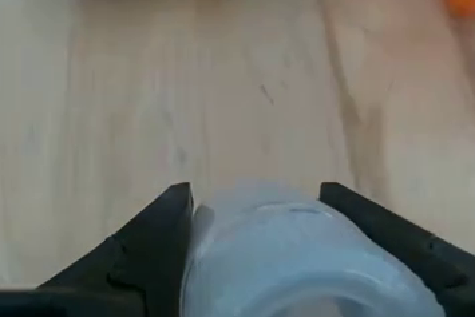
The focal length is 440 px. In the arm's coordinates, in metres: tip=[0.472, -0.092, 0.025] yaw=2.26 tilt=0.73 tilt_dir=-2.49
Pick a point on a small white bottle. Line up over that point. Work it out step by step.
Small white bottle: at (307, 273)
Going straight down, the gripper lands at: (247, 217)
Error right in the image ≈ 0.002 m
Error up in the image ≈ -0.020 m
Image right, in the arm's axes = (cos(yaw), sin(yaw)) = (cos(2.26), sin(2.26)) = (-0.636, 0.772)
Image up, in the arm's axes = (-sin(yaw), cos(yaw)) = (-0.772, -0.636)
Move = error right × image right + error up × image up = 0.002 × (-0.636, 0.772) + (-0.020) × (-0.772, -0.636) = (0.014, 0.014) m
Target = tip + move = (0.472, -0.092) + (0.014, 0.014) = (0.486, -0.078) m
Length of the move = √(0.014² + 0.014²) = 0.01980 m
Lined up before moving (within 0.02 m)? 0.01980 < 0.02, so yes
